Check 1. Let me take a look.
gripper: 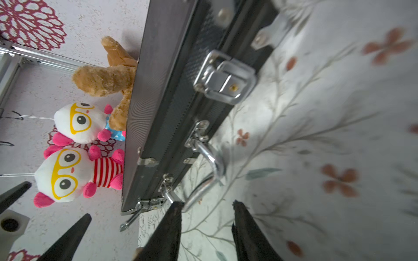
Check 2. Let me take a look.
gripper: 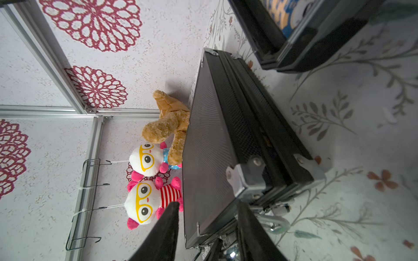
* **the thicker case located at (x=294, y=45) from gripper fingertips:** 4.5 inches.
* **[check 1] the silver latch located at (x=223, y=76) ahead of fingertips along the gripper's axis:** 1.4 inches.
